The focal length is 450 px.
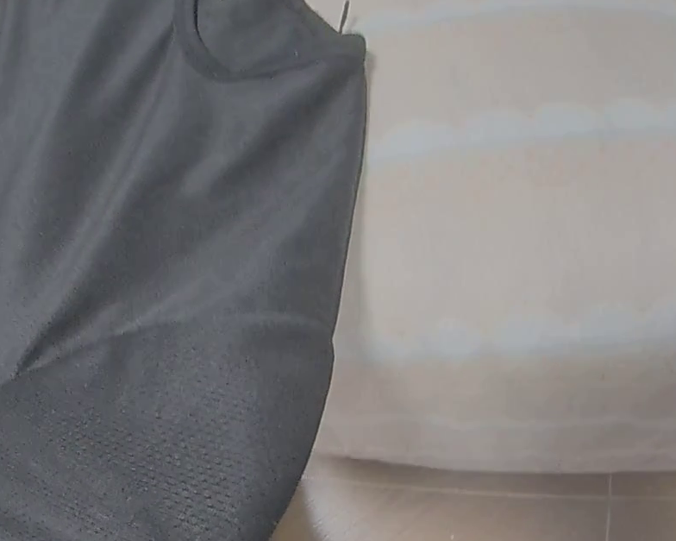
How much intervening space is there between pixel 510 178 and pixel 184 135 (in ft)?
0.42

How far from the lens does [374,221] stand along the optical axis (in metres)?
0.17

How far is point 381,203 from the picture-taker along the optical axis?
0.552 ft

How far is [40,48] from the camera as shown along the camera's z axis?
0.799 ft

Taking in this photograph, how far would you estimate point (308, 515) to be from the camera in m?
0.50

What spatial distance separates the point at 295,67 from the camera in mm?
197

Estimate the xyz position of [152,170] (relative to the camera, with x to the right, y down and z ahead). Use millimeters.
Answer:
(-75, -44, 178)

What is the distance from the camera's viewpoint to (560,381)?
0.542 ft

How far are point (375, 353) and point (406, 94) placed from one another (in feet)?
0.34

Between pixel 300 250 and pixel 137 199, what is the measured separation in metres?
0.08

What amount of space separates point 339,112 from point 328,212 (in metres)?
0.05

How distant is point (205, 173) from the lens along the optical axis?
0.18 m

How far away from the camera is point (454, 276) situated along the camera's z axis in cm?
16.0

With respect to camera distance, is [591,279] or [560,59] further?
[560,59]

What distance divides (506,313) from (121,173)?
0.549 feet

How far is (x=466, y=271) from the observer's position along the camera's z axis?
0.16m

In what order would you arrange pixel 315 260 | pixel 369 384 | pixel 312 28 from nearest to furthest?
pixel 315 260 < pixel 369 384 < pixel 312 28

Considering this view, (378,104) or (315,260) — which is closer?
(315,260)

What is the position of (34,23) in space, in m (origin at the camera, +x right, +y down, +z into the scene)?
(-0.201, -0.192, 0.259)

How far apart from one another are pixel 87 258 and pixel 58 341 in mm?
38

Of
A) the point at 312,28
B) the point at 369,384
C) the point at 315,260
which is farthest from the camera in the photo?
the point at 312,28

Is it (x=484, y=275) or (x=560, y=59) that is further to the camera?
(x=560, y=59)

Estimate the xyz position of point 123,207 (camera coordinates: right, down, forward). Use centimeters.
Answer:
(-8.6, -2.9, 17.2)
